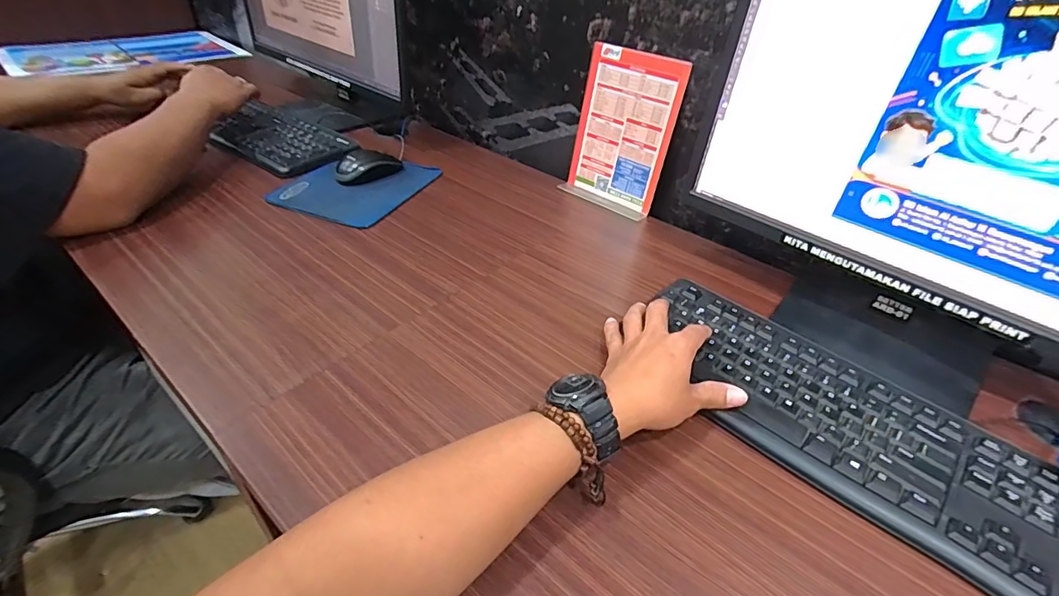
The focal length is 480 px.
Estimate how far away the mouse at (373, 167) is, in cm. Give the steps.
Edge pixels: (335, 178), (399, 159)
Physical size ~ 10.4 cm
Size in pixels = sqrt((399 - 335)**2 + (178 - 159)**2) = 67 px
Depth = focal length * physical size / size in pixels = 480 * 10.4 / 67 = 74.5 cm
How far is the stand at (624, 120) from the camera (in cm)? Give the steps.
Edge pixels: (646, 51), (607, 209)
Physical size ~ 23.8 cm
Size in pixels = sqrt((646 - 607)**2 + (209 - 51)**2) = 163 px
Depth = focal length * physical size / size in pixels = 480 * 23.8 / 163 = 70.1 cm
